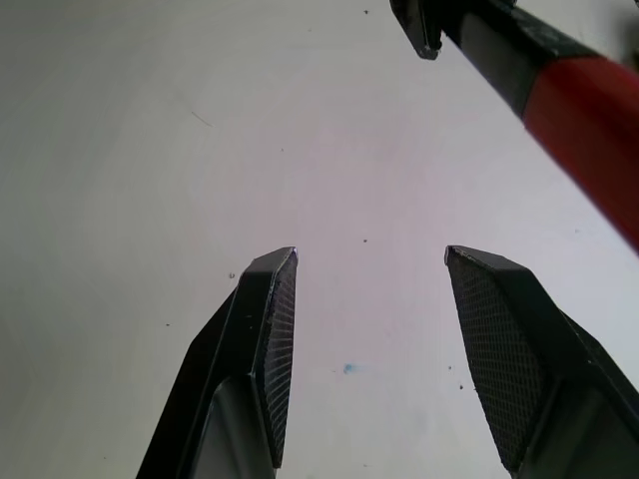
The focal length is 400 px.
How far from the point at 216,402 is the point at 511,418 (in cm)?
5.0

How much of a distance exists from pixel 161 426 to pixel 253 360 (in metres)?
0.016

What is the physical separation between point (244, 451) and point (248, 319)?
0.074 ft

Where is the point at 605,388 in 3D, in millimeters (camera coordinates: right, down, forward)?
(41, 21, 55)

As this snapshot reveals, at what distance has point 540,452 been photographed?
61mm

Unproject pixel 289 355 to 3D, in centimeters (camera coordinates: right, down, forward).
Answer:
(-0.5, 2.3, 7.6)

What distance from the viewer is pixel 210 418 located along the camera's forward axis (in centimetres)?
5.6

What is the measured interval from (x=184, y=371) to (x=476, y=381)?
0.194 ft

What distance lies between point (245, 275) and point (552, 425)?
0.188 ft

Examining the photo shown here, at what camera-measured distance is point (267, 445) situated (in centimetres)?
6.2

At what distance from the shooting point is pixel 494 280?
7.2cm

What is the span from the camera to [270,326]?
0.221 feet

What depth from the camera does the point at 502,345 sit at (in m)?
0.070

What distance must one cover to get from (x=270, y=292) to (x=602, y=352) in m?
0.054

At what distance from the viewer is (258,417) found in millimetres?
60

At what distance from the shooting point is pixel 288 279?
9.0cm

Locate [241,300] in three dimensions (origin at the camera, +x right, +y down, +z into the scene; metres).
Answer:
(-0.013, 0.011, 0.071)

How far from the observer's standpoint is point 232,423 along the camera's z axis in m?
0.062
